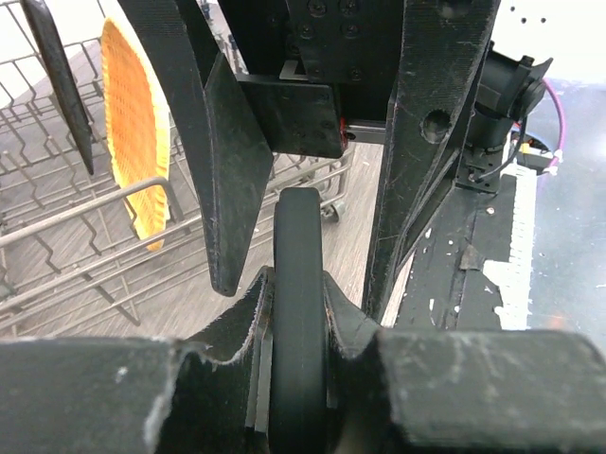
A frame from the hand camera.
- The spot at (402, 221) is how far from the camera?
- Around 12.1 cm.
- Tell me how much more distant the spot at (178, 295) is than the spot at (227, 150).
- It's 26.8 cm farther away.
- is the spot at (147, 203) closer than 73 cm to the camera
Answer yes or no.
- Yes.
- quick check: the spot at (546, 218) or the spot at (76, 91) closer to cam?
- The spot at (76, 91) is closer.
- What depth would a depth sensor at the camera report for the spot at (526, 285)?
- Maybe 41.4 cm.
